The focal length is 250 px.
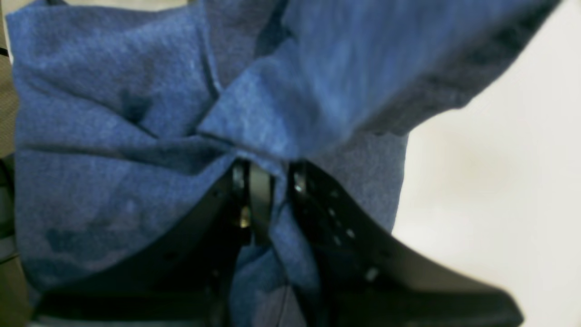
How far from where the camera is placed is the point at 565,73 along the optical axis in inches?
6.03

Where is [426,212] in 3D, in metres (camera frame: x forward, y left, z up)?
(0.163, -0.089, -0.032)

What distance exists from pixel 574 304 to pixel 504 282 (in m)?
0.072

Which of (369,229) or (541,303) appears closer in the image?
(369,229)

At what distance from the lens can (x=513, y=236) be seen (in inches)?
6.75

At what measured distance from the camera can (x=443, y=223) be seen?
165 millimetres

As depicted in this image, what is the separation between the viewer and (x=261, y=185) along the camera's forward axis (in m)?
0.093

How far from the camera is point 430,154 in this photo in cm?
15.6

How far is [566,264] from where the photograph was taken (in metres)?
0.180

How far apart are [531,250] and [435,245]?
7.4 centimetres

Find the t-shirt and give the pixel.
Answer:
[136,113]

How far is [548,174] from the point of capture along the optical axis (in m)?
0.165

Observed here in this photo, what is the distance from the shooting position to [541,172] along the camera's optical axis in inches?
6.47

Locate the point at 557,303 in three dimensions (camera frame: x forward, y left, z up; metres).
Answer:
(0.187, -0.205, -0.108)

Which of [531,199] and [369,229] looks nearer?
[369,229]

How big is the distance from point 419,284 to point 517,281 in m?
0.202

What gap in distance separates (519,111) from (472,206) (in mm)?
66
